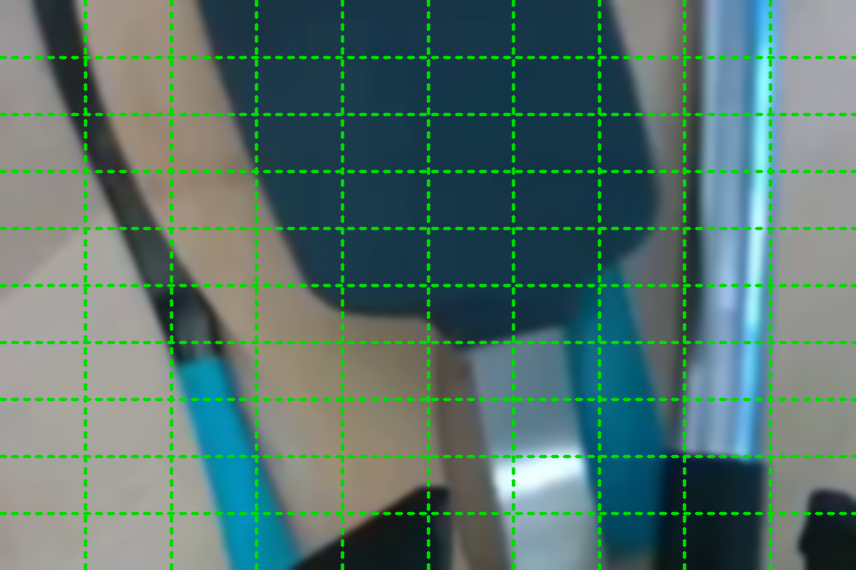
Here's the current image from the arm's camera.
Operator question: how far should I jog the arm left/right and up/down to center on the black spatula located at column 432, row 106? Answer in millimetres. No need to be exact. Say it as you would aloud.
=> Left by thirty millimetres, then up by forty-nine millimetres
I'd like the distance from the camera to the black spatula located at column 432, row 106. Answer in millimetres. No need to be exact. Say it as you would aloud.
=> One hundred fifty-two millimetres
